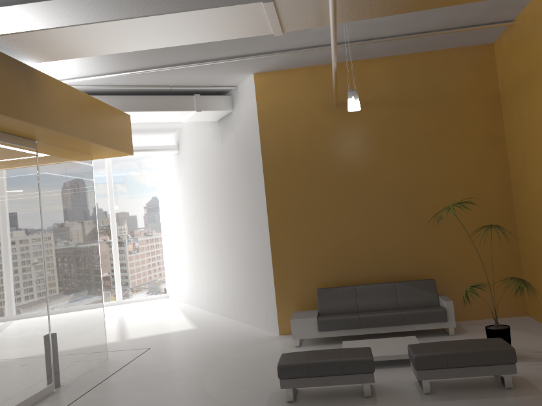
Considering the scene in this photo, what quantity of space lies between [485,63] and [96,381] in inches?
304

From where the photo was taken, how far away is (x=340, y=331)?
8.60 m

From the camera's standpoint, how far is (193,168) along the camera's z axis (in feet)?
45.0

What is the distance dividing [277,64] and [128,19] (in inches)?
164

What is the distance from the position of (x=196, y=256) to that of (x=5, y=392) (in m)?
7.75

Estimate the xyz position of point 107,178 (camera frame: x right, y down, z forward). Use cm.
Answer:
(-475, -72, 1668)

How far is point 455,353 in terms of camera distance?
19.2 ft

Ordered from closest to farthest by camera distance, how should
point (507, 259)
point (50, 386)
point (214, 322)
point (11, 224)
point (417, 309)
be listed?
point (11, 224)
point (50, 386)
point (417, 309)
point (507, 259)
point (214, 322)

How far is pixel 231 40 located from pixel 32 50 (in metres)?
2.76

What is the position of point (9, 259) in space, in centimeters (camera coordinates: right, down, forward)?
(-307, 66, 677)

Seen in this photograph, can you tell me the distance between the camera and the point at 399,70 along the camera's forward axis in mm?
9619

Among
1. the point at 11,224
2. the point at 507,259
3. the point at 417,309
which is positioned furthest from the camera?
the point at 507,259

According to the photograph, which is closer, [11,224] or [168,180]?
[11,224]

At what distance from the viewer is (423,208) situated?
952cm

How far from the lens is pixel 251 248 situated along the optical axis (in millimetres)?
10640

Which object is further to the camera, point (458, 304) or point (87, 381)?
point (458, 304)

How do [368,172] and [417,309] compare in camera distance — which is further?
[368,172]

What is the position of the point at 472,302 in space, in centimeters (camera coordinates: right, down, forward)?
(327, 162, 939)

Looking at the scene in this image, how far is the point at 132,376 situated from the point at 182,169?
7.49 meters

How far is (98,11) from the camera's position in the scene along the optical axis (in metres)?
5.65

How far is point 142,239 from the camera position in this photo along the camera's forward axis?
16976 millimetres

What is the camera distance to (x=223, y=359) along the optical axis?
836cm

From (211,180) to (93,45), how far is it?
6378 mm
